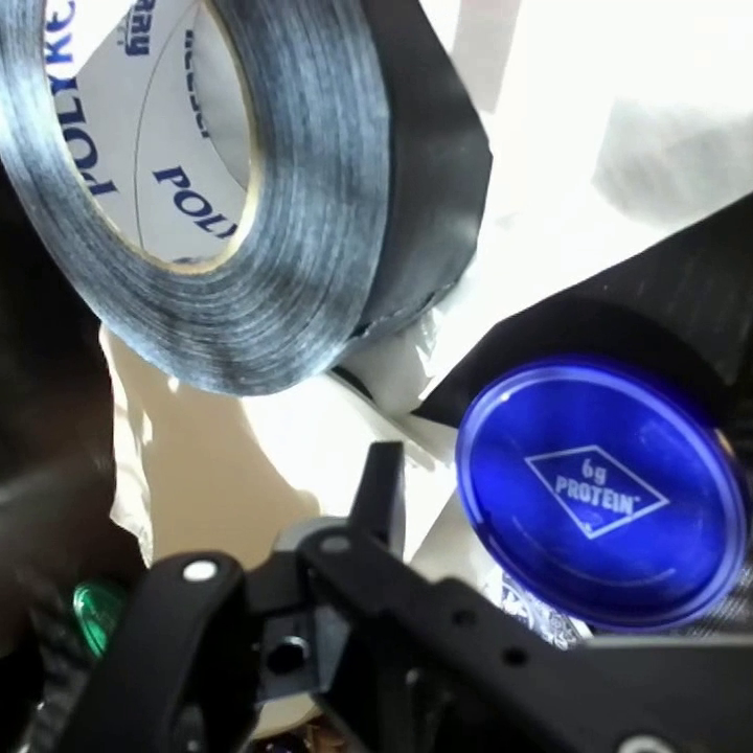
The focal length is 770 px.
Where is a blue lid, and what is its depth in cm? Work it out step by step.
Location: (601, 482)
Edge pixels: (481, 394), (724, 594)
Span in pixels = √((724 − 481)² + (594 − 394)²) = 315 px
Real span ≈ 9.0 cm
Depth = focal length × real span ÷ span in pixels = 770 × 9.0 ÷ 315 = 22.0 cm
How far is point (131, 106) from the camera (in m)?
0.231
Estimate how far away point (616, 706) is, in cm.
7.4
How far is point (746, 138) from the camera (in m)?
0.162
